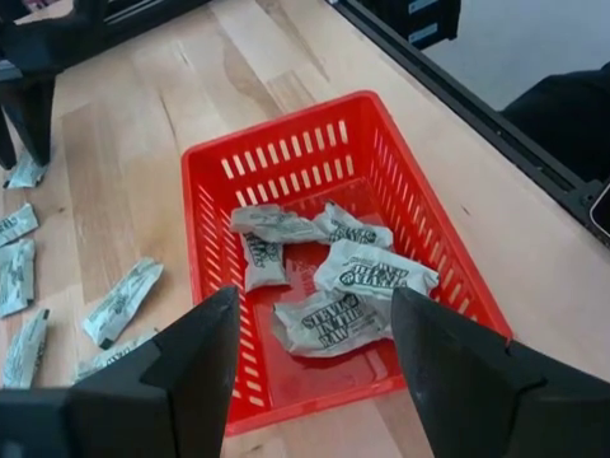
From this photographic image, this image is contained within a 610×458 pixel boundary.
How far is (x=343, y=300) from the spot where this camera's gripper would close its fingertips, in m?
0.097

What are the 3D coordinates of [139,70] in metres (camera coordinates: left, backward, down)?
(0.163, -0.393, -0.155)

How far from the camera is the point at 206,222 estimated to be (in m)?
0.214

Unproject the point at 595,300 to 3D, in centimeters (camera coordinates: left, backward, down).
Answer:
(-13.6, -20.1, 3.4)

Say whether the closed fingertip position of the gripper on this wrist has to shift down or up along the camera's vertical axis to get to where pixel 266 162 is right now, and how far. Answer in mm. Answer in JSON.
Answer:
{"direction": "up", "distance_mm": 59}

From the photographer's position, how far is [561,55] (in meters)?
1.423

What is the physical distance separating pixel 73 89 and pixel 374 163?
1.081 feet

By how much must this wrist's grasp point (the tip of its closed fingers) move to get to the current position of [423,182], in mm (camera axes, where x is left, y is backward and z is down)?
(-49, -76, -40)

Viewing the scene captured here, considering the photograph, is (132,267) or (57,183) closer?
(132,267)

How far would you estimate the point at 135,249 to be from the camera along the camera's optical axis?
270 mm

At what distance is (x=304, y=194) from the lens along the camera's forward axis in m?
0.259

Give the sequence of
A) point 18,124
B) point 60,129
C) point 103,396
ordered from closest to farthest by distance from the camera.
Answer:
point 103,396, point 18,124, point 60,129

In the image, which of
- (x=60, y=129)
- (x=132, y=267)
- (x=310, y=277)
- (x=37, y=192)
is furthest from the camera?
(x=60, y=129)

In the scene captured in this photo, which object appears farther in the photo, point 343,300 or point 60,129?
point 60,129

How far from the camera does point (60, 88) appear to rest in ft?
1.323

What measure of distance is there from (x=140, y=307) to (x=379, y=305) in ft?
0.471

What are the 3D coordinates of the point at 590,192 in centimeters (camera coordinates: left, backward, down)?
(-15.3, -22.9, -1.9)

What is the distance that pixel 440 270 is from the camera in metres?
0.183

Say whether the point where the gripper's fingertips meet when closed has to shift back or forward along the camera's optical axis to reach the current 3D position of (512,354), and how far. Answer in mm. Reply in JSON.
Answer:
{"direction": "back", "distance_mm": 40}

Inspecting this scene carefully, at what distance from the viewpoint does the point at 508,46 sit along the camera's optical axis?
1.493 m

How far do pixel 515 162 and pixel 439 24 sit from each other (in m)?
0.416

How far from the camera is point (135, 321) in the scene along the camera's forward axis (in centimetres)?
23.9

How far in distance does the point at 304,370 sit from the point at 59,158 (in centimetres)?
28.4

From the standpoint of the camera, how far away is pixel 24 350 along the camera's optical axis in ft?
0.744

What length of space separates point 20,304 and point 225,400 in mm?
240

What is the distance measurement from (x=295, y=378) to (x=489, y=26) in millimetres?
1745

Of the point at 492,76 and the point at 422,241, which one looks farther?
the point at 492,76
